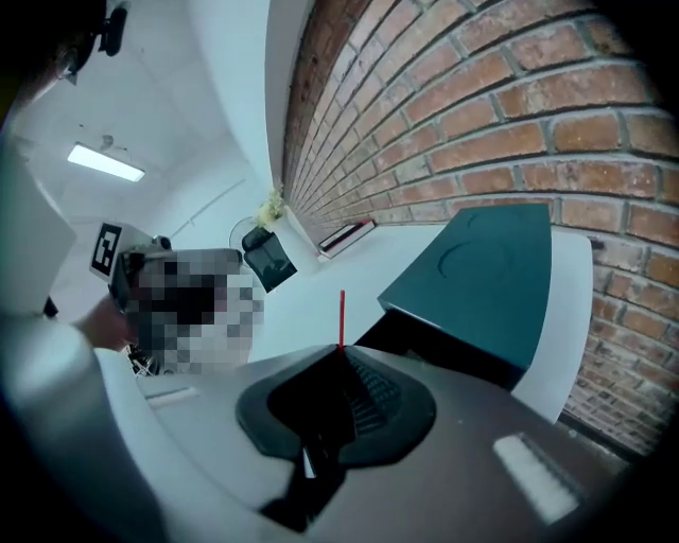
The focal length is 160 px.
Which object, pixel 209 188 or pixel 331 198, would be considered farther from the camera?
pixel 209 188

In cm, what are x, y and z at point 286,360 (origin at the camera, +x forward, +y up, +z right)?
(7.9, -5.1, -3.1)

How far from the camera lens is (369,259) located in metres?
0.449

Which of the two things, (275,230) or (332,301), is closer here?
(332,301)

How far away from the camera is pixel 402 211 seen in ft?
1.590

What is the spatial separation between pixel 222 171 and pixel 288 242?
2870mm

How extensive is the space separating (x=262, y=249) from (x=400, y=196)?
147.4 cm

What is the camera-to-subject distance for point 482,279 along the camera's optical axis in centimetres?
11.8

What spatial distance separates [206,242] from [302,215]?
1.883m

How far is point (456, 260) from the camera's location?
0.157m

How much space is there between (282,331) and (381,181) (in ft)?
1.730

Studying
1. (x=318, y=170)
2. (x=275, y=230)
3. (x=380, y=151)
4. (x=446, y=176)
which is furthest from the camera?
(x=318, y=170)

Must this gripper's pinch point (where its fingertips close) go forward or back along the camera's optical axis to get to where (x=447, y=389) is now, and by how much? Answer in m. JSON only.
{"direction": "back", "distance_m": 0.057}

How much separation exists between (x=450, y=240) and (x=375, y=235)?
0.401 meters

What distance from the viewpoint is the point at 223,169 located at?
209.4 cm

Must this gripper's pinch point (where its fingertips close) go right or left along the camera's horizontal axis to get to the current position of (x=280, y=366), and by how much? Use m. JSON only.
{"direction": "left", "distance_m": 0.025}

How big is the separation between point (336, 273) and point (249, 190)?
9.083 feet

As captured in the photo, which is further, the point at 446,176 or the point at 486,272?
the point at 446,176

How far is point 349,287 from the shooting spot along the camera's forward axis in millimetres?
376

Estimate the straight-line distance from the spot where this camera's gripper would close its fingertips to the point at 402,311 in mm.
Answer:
79

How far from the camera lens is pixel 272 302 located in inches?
22.43

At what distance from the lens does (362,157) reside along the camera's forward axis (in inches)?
18.37

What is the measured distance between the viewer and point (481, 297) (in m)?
0.106

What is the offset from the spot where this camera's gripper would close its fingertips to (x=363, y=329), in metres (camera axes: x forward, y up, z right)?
(0.140, -0.047, 0.041)

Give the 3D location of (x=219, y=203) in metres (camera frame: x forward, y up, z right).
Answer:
(2.213, 1.102, -2.100)

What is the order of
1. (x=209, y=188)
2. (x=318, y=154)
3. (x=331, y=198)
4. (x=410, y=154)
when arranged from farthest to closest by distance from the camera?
1. (x=209, y=188)
2. (x=331, y=198)
3. (x=318, y=154)
4. (x=410, y=154)

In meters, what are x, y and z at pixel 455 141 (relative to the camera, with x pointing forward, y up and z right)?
(0.217, 0.240, 0.215)
